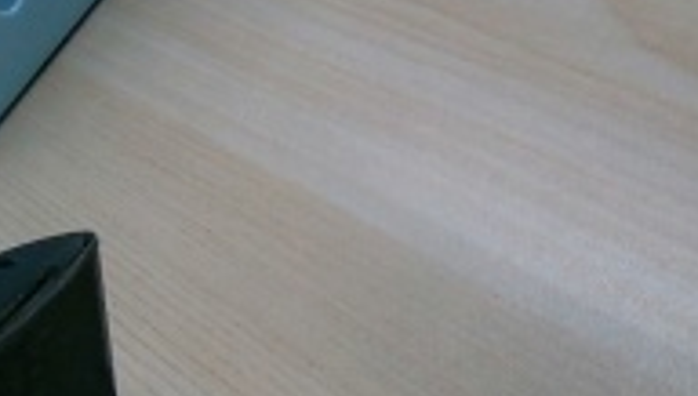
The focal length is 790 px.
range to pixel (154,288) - 17.0cm
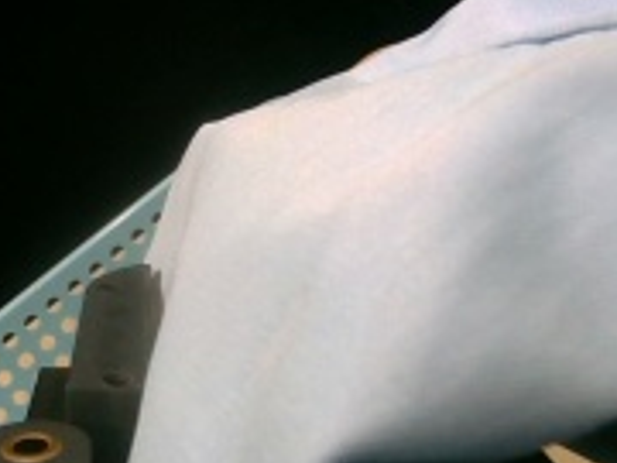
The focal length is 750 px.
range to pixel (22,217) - 115.3cm
